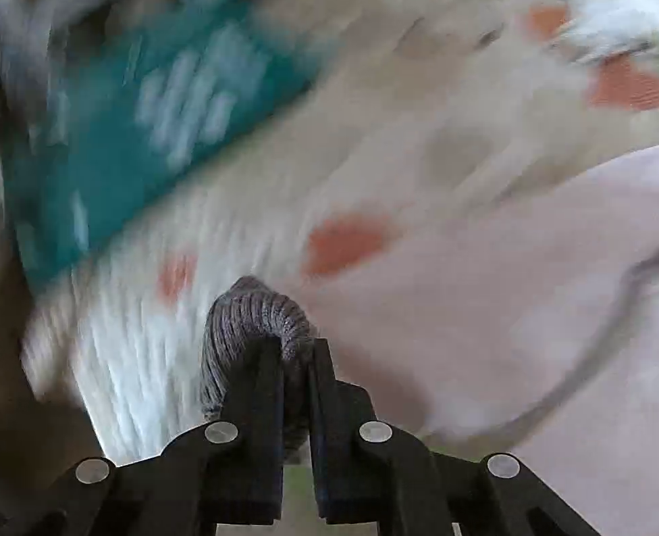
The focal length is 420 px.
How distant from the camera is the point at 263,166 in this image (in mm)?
301

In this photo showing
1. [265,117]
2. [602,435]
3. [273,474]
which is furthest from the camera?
[265,117]

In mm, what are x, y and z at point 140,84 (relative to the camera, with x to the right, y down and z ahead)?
(-177, -174, 337)

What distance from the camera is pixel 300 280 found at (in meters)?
0.237

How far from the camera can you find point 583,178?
23.0 centimetres

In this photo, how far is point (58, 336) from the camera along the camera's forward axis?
0.260 m

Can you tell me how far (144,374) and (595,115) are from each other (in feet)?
1.177

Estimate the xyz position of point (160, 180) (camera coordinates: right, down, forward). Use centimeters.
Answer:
(-13.4, -6.9, 30.7)

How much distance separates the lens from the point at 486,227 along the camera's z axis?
0.750 feet

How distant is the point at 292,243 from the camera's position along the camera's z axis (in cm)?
25.6

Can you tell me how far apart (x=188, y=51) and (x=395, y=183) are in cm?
24.8

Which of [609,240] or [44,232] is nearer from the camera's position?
[609,240]

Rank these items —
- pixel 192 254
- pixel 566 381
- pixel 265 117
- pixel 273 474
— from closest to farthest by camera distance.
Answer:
1. pixel 273 474
2. pixel 566 381
3. pixel 192 254
4. pixel 265 117

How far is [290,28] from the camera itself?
0.407m

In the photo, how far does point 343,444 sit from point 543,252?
0.598ft

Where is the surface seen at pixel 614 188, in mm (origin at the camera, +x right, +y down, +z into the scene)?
(185, -46, 218)

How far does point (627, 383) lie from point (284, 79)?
0.342 m

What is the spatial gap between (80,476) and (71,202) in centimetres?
31.7

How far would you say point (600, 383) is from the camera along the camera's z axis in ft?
0.537

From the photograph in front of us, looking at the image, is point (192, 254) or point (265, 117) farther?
point (265, 117)

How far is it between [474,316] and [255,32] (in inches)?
13.18

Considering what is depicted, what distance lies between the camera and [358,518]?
0.228 ft

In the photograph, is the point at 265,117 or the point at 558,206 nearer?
the point at 558,206
